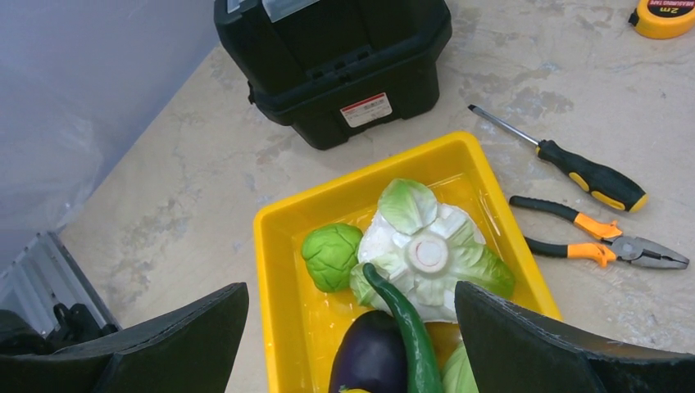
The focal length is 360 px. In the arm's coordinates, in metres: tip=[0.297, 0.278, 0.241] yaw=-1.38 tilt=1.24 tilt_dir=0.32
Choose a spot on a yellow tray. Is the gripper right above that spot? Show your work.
Yellow tray: pixel (310, 317)
Where the gripper would land: (416, 332)
Error right in the picture ~ -0.129 m
Error up in the picture ~ 0.033 m
Picture right, in the arm's axes = (cos(yaw), sin(yaw)) = (cos(-1.38), sin(-1.38)) = (0.190, -0.982)
Picture up, in the arm's axes = (-sin(yaw), cos(yaw)) = (0.982, 0.190)
Move = error right * picture right + error up * picture up = -0.129 * (0.190, -0.982) + 0.033 * (0.982, 0.190) = (0.008, 0.133) m
Goal = tip + move = (0.297, 0.278) + (0.008, 0.133) = (0.305, 0.411) m
Length of the move = sqrt(0.008**2 + 0.133**2) = 0.133 m
Lined up (within 0.02 m)? 0.133 >= 0.02, so no
